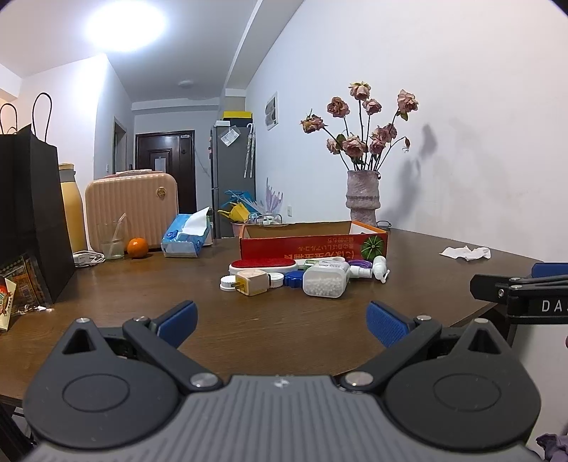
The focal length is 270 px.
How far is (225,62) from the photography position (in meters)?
2.987

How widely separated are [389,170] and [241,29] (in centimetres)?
241.8

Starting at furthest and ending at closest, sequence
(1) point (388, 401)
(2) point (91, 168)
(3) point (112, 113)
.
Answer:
(3) point (112, 113) → (2) point (91, 168) → (1) point (388, 401)

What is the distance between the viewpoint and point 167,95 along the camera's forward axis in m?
3.936

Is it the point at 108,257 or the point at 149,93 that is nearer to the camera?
the point at 108,257

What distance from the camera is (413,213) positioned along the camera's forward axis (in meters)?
0.997

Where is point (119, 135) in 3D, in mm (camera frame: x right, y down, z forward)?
(-2680, -1663, 3519)

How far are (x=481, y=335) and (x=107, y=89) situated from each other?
3821 mm

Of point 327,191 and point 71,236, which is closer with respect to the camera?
point 71,236

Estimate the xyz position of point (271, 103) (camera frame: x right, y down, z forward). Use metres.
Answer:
(-0.123, -1.413, 2.571)

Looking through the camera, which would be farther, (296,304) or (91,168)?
(91,168)

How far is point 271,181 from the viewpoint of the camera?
9.238ft

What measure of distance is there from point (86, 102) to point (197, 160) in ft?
8.996

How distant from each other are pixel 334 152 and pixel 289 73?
153.7 centimetres

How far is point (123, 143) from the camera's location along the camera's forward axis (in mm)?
3682

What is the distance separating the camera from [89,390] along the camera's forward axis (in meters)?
0.043

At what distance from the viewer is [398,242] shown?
78.6 centimetres

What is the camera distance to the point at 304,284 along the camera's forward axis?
41.4cm

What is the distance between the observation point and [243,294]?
16.98 inches

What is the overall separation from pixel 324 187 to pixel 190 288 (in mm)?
1416

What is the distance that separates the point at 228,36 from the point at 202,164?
2785 millimetres

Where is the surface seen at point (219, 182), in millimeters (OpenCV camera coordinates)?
(-810, -702, 3299)

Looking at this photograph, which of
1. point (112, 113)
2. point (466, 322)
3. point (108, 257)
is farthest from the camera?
point (112, 113)
